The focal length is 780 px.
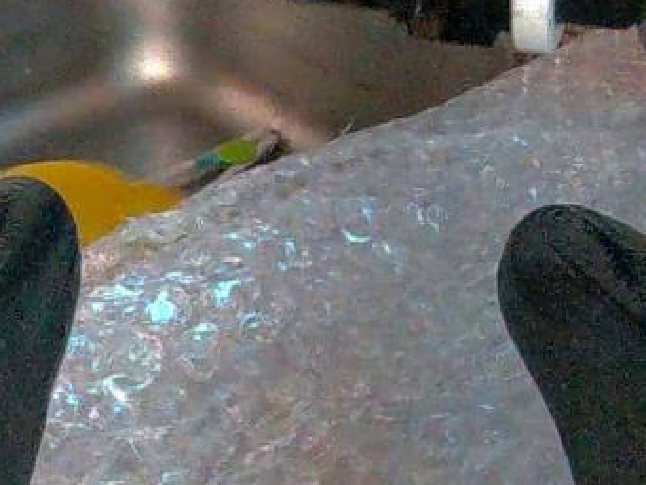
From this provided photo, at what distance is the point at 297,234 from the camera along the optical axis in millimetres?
181

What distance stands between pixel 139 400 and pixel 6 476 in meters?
0.075

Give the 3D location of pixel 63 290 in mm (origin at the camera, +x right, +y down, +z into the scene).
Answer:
(-33, 6, 96)

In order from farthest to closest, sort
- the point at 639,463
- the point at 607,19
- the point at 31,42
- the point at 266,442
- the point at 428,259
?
the point at 31,42 → the point at 607,19 → the point at 428,259 → the point at 266,442 → the point at 639,463

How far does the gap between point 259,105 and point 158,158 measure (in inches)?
3.05

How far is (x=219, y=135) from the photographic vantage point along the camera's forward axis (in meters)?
0.519

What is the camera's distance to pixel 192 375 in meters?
0.154

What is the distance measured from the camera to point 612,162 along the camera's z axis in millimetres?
219

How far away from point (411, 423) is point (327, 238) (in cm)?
4.9

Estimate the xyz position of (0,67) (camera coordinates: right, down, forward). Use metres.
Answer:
(-0.209, -0.113, 0.476)

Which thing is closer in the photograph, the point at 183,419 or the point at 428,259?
the point at 183,419

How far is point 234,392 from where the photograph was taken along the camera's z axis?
15.3cm

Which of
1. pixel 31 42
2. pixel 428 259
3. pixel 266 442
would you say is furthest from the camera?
pixel 31 42

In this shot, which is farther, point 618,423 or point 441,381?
point 441,381

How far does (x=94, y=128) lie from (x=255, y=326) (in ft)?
1.283

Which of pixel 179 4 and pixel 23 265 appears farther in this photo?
pixel 179 4

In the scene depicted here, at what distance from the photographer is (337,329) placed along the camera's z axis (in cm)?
16.7

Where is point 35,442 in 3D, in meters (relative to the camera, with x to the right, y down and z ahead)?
(-0.033, 0.023, 0.085)

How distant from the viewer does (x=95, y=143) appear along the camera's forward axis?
0.507 metres

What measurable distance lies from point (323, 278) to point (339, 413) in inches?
1.32

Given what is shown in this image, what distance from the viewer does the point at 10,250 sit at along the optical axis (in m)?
0.082

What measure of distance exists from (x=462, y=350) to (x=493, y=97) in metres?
0.095

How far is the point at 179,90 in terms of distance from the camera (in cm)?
53.7
